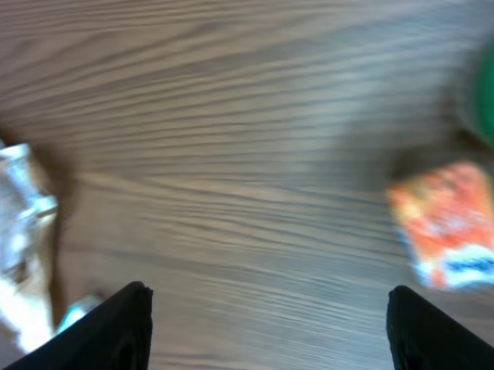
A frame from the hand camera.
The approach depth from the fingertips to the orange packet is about 106 mm.
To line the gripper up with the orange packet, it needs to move 98 mm right.
